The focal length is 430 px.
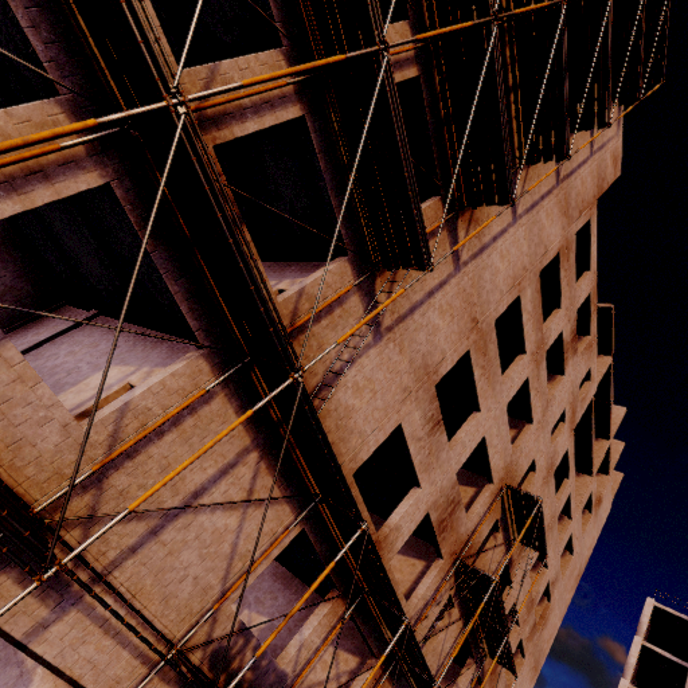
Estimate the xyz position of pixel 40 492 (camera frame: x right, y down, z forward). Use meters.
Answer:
(-4.38, 2.18, 6.32)

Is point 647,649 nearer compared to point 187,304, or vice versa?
point 187,304

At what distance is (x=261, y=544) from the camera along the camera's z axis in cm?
928

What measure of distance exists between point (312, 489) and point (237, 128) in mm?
7679

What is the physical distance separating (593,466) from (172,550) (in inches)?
1215

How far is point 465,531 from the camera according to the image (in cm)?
1632

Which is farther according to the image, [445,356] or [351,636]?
[351,636]

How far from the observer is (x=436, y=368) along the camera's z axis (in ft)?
43.3

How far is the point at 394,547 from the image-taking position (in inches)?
510

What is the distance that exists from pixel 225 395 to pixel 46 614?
4236 mm

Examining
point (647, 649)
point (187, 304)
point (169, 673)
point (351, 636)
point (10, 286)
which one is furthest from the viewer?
point (647, 649)

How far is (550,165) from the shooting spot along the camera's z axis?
16817mm

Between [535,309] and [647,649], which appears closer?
[535,309]

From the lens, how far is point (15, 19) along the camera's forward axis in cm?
565

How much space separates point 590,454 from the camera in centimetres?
2914

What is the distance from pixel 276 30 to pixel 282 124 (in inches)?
76.4

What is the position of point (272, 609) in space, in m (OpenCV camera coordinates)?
(-2.77, 10.40, 16.35)

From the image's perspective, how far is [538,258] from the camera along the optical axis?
17301 millimetres

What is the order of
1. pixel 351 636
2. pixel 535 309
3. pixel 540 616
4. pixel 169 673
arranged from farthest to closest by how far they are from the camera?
pixel 540 616 → pixel 535 309 → pixel 351 636 → pixel 169 673

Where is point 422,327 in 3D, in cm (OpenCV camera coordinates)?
(230, -44, 1237)

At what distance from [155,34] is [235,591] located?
9541mm

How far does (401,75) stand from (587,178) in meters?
13.8

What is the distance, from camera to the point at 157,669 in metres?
7.66
